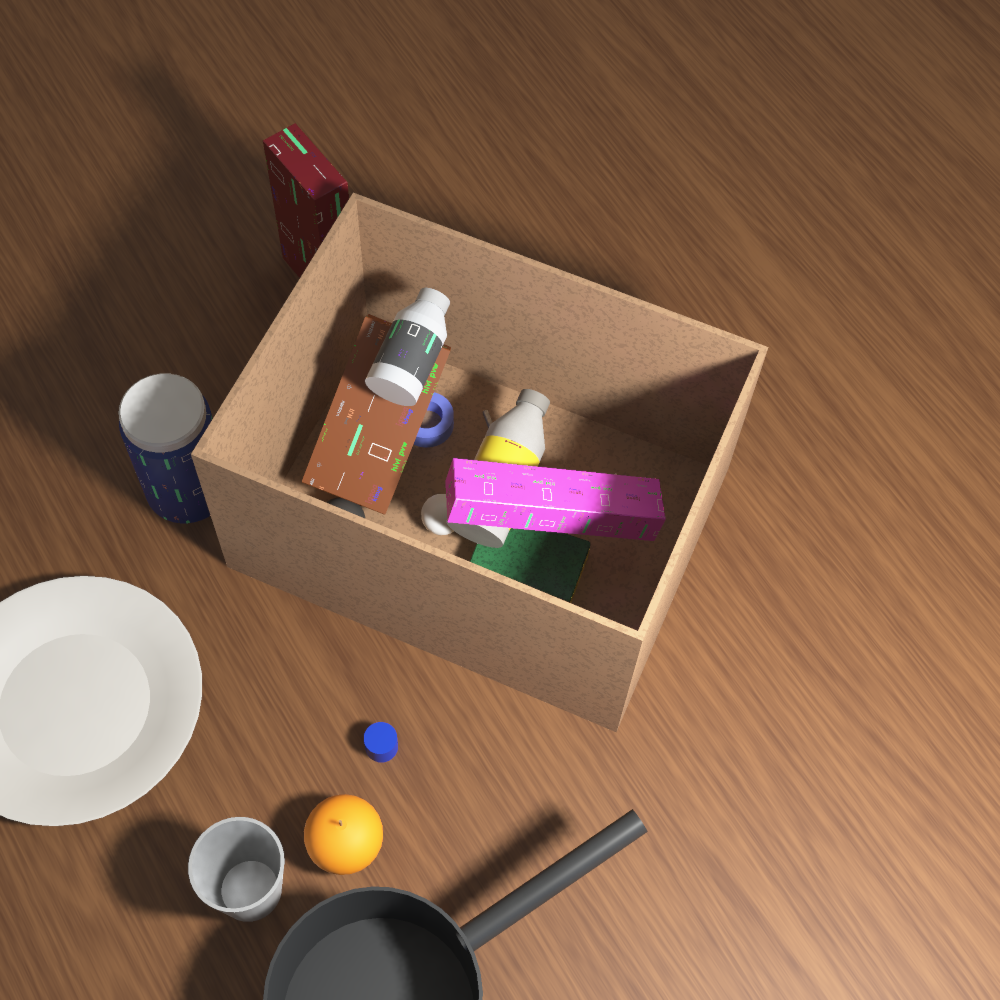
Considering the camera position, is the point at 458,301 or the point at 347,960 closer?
the point at 347,960

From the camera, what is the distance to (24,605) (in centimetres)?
139.4

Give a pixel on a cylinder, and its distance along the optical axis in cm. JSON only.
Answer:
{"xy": [381, 742], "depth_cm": 133.5}

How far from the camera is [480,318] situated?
144.7 cm

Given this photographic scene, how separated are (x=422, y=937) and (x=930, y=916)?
1.437 ft

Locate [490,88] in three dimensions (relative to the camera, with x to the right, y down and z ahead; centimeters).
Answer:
(-1.1, -47.0, 172.2)

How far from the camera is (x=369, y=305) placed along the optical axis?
151.3 cm

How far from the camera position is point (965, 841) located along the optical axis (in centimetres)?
133.2

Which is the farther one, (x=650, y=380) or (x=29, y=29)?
(x=29, y=29)

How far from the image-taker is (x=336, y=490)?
141.9cm

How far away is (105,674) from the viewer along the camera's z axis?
138.0cm

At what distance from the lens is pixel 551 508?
1343 mm

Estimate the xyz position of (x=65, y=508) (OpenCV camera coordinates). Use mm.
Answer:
(-421, 8, 1462)

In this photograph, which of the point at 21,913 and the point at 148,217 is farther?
the point at 148,217

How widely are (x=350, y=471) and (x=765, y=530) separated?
0.407 meters

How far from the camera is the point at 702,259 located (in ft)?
5.308

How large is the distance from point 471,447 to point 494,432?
4.07 inches

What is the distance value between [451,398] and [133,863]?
54.3cm

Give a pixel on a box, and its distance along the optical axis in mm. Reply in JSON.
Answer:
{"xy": [302, 194], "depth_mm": 1428}
